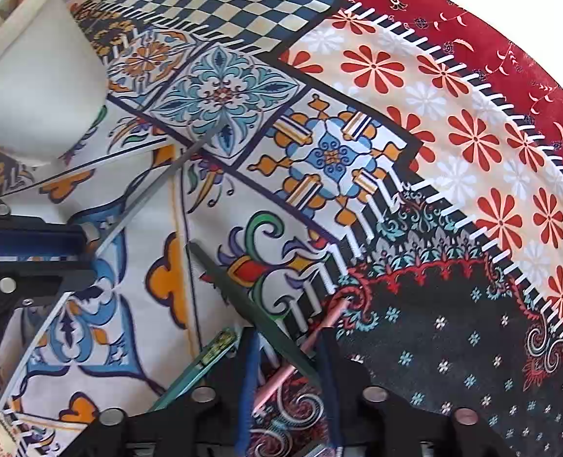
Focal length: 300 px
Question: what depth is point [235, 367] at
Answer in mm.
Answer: approx. 85 millimetres

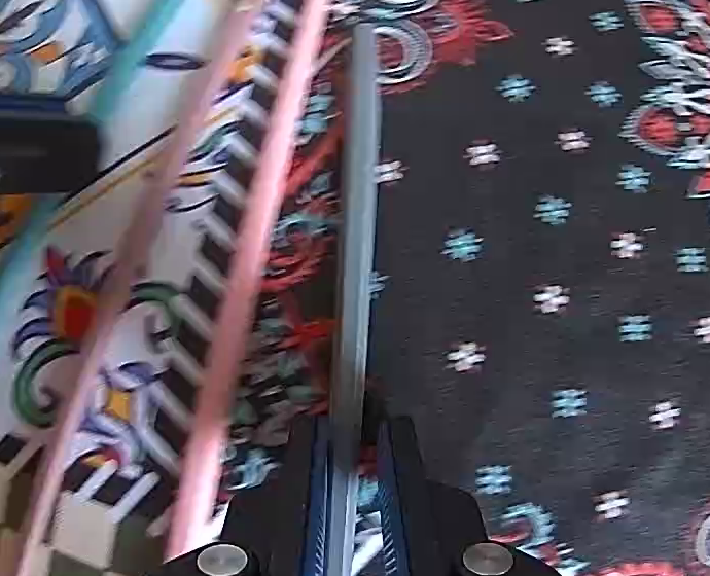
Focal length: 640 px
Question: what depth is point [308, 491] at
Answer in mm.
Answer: approx. 95 millimetres

